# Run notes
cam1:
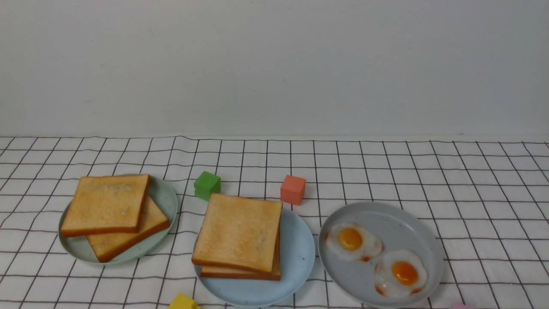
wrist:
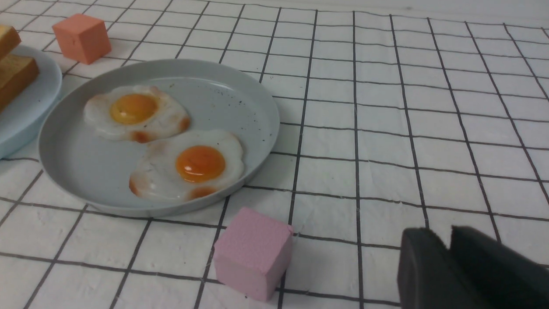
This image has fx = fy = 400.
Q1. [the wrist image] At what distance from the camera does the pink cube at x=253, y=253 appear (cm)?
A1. About 21.8 cm.

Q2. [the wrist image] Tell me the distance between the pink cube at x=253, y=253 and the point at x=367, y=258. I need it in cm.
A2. About 8.2 cm.

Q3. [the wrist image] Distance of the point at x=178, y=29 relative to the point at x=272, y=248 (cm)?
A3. About 35.1 cm.

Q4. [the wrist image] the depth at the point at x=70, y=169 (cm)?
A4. About 30.4 cm.

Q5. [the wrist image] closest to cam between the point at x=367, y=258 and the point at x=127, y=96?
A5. The point at x=367, y=258.

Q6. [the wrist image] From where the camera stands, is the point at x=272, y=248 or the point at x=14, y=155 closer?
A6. The point at x=272, y=248.

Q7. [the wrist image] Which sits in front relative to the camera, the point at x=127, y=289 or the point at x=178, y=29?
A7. The point at x=127, y=289.

